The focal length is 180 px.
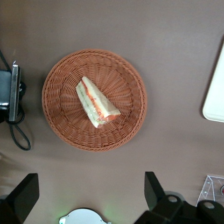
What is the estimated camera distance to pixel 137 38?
503 mm

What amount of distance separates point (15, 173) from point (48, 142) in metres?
0.187

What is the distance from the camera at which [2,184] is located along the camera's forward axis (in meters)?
0.670

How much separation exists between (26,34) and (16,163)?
1.405ft

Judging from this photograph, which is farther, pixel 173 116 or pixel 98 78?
pixel 173 116

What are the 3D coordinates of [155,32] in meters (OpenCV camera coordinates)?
(0.119, -0.219, 0.496)

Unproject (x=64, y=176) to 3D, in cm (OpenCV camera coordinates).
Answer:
(-17.1, 23.2, 64.9)

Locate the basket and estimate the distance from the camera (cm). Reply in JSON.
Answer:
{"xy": [127, 70], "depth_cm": 47.3}

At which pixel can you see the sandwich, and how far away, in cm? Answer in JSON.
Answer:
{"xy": [97, 103], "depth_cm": 45.4}

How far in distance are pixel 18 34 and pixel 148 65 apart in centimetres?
37.7

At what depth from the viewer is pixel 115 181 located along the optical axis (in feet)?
2.118

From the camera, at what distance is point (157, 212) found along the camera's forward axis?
0.087 meters

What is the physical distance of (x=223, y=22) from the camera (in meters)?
0.480

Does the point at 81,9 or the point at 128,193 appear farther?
the point at 128,193

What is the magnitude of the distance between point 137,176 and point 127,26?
486mm

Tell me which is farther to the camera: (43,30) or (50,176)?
(50,176)

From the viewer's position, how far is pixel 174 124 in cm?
57.3

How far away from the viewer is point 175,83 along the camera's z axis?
0.534 meters

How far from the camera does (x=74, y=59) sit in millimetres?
481
